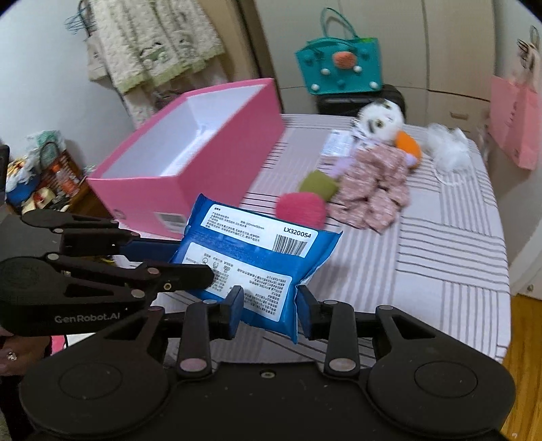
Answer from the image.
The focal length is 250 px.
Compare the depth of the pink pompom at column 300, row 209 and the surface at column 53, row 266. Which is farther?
the pink pompom at column 300, row 209

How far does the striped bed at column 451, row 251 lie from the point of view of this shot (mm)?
~223 millimeters

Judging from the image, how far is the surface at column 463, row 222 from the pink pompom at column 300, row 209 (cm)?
~20.6 centimeters

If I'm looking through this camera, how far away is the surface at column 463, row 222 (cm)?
~24.0 centimeters

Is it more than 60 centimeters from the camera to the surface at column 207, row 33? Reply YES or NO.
YES

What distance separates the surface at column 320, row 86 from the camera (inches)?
~32.7 inches

